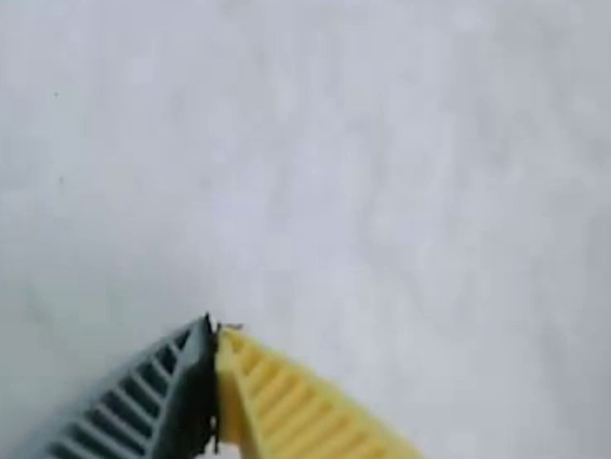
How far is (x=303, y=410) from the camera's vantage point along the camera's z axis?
0.106 metres

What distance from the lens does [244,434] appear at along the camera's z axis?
10.9cm

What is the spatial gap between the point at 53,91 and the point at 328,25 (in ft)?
0.194

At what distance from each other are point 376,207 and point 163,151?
0.045 meters

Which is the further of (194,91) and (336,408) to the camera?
(194,91)

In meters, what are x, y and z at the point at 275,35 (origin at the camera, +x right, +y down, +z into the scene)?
(-0.006, -0.041, 0.156)

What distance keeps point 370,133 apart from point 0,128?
7.6 centimetres

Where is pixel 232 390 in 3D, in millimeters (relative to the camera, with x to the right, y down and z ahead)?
(-11, 25, 114)

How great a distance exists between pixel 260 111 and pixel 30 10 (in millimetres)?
54

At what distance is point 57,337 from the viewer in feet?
0.475

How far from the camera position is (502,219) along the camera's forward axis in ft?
0.495

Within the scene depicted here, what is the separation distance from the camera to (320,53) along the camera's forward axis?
0.512 ft

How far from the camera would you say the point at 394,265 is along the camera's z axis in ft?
0.489

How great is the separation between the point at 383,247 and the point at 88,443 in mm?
72

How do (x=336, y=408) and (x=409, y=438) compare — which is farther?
(x=409, y=438)

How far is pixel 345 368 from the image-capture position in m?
0.146

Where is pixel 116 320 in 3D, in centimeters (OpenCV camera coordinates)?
(-3.7, 1.8, 14.6)

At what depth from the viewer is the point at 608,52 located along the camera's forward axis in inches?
6.19

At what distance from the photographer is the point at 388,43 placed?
0.157 m

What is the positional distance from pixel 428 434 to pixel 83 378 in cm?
6.7
